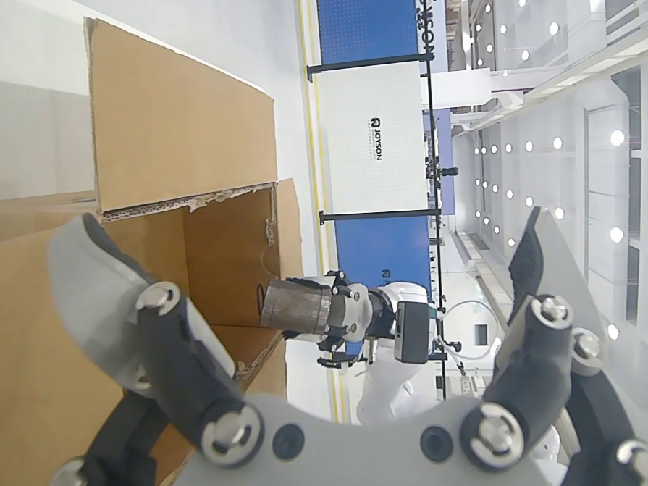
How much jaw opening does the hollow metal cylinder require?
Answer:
about 50 millimeters
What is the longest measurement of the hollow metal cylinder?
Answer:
about 71 millimeters
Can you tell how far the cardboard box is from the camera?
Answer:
about 281 millimeters
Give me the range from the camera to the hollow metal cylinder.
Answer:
about 370 millimeters
